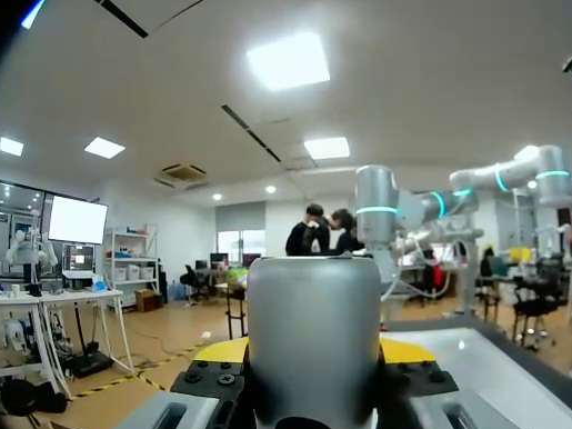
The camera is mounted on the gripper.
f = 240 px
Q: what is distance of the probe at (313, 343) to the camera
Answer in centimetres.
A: It's 6.4 cm away.
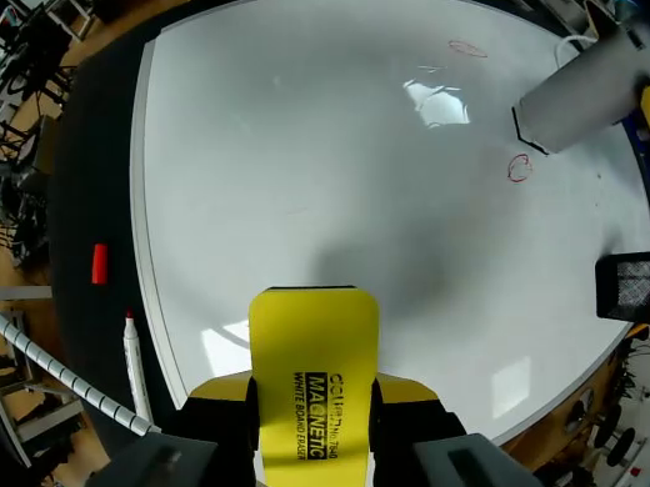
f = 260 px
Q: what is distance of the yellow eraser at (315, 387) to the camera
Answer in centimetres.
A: It's 8.7 cm away.
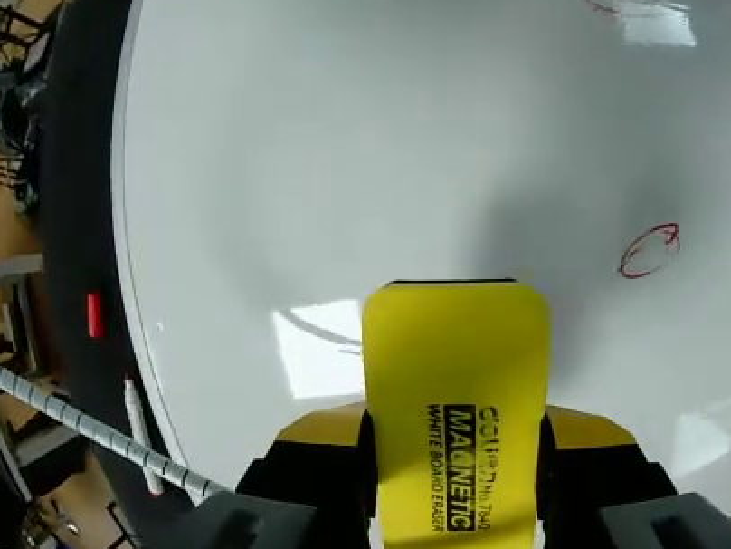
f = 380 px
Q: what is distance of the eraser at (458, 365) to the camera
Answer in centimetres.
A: It's 8.7 cm away.
